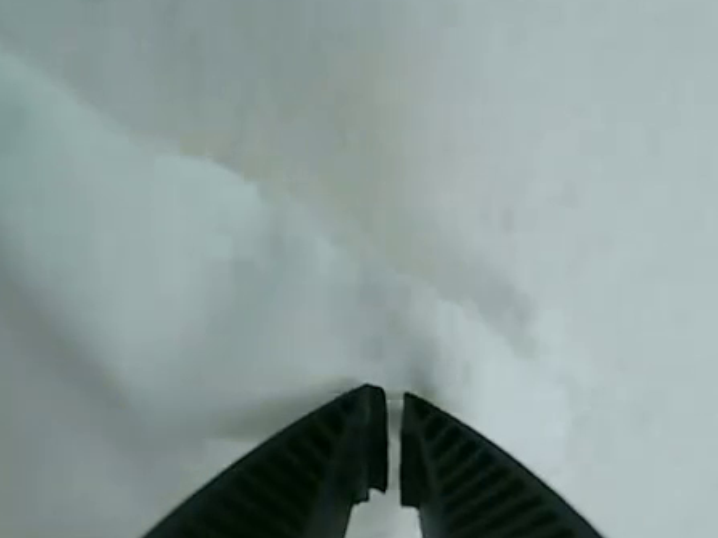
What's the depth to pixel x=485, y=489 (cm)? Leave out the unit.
10.2
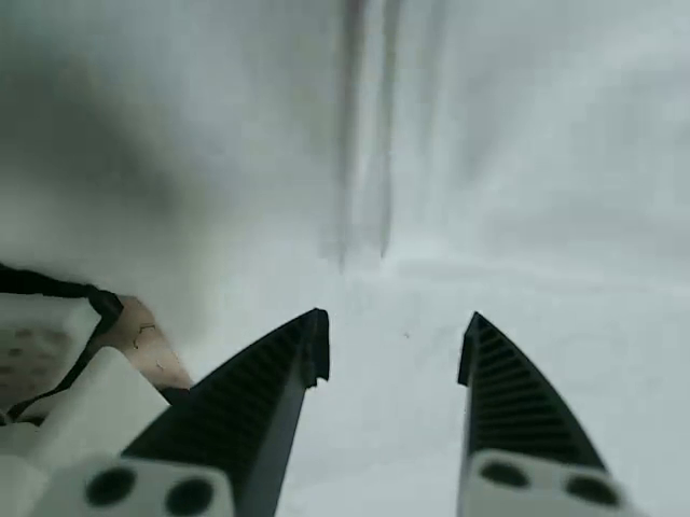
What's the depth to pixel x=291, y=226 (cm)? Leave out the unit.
15.8
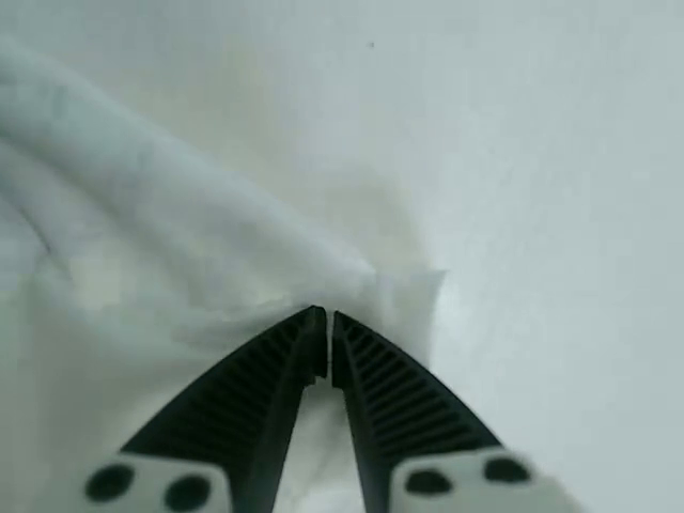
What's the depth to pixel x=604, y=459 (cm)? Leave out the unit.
17.8
